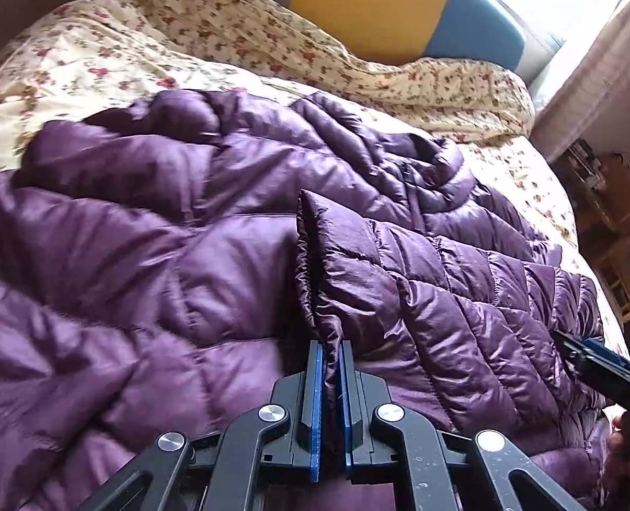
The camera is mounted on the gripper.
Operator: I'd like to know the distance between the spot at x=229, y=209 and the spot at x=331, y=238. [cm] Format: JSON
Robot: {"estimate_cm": 5.3}
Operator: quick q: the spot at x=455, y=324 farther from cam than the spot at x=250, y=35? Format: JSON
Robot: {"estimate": false}
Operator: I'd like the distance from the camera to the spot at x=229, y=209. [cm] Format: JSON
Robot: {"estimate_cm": 15.5}
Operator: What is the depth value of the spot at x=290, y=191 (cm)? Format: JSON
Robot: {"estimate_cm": 17.9}
